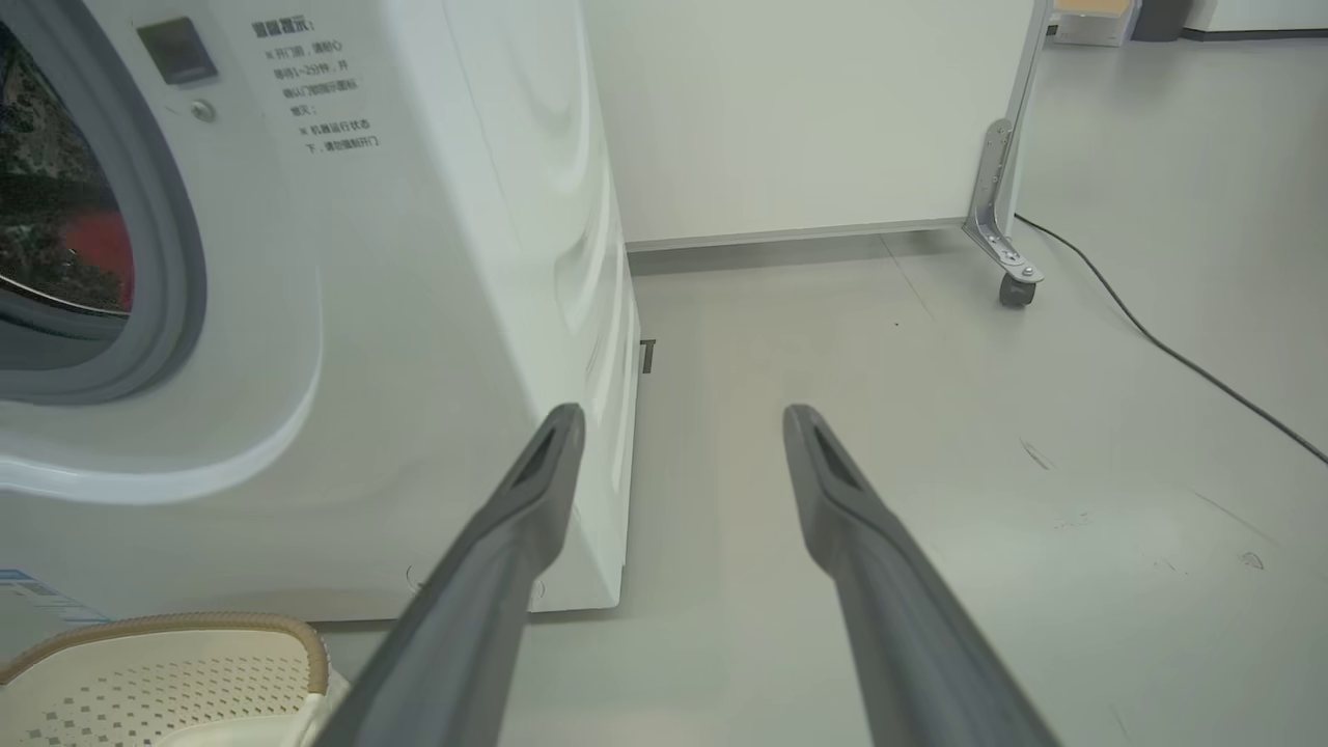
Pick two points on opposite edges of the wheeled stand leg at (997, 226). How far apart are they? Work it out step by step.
Actual size ≈ 24.2 cm
Endpoints: (982, 151), (1014, 306)
Size in the image = sqrt((1014 - 982)^2 + (306 - 151)^2) = 158 px
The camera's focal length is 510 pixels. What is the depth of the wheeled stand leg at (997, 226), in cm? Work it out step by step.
Distance = focal length * actual size / size in the image = 510 * 24.2 / 158 = 78.1 cm
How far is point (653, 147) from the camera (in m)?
0.754
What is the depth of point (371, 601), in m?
0.432
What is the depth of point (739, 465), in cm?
58.8
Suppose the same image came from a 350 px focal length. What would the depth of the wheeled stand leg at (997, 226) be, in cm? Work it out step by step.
Distance = focal length * actual size / size in the image = 350 * 24.2 / 158 = 53.6 cm
